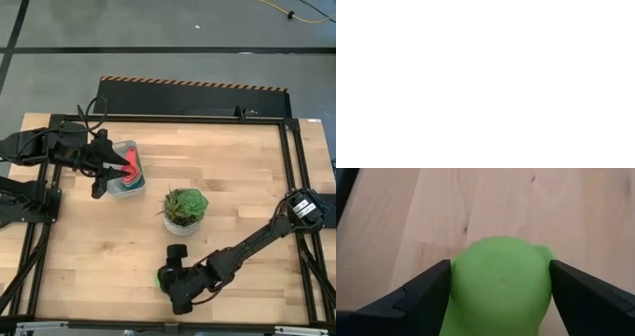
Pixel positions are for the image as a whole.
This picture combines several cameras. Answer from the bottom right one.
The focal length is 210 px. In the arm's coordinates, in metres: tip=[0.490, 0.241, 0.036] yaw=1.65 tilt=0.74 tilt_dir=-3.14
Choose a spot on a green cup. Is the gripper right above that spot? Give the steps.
Green cup: pixel (499, 286)
Where the gripper would land: (499, 273)
Gap right in the image ≈ -0.002 m
Gap up in the image ≈ -0.009 m
Image right, in the arm's axes = (cos(yaw), sin(yaw)) = (cos(1.65), sin(1.65)) = (-0.079, 0.997)
Image up, in the arm's axes = (-sin(yaw), cos(yaw)) = (-0.997, -0.079)
Move = gap right · image right + gap up · image up = -0.002 · (-0.079, 0.997) + (-0.009) · (-0.997, -0.079) = (0.009, -0.001) m
Goal = tip + move = (0.490, 0.241) + (0.009, -0.001) = (0.499, 0.240) m
Distance to move = √(0.009² + (-0.001)²) = 0.009 m
Lined up (within 0.02 m)? 0.009 < 0.02, so yes
